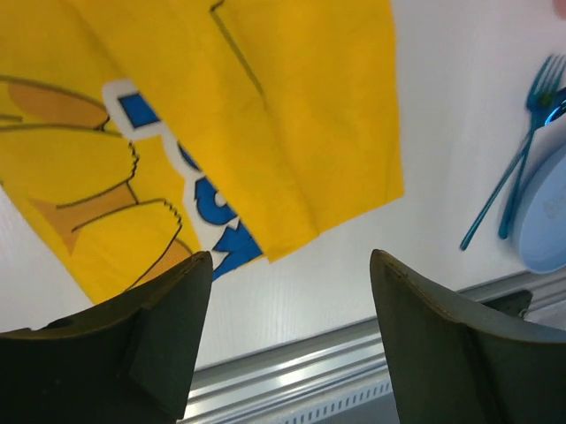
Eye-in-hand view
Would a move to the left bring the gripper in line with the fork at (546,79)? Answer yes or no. no
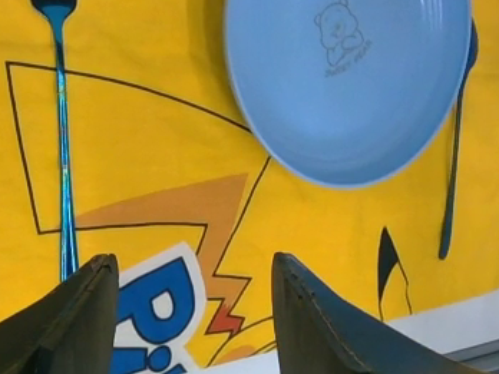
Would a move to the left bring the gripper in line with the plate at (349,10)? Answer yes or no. no
